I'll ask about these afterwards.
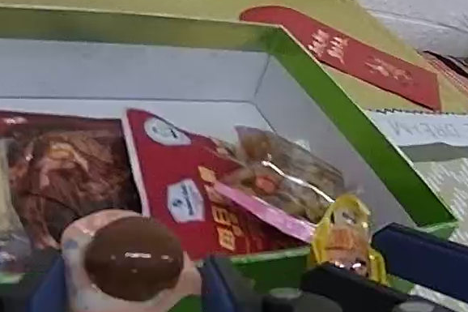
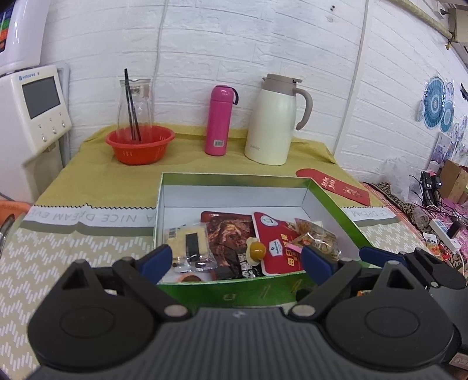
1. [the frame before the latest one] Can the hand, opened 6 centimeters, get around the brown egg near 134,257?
yes
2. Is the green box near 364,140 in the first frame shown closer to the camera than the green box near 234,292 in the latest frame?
no
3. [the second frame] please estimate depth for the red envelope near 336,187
56.2 centimeters
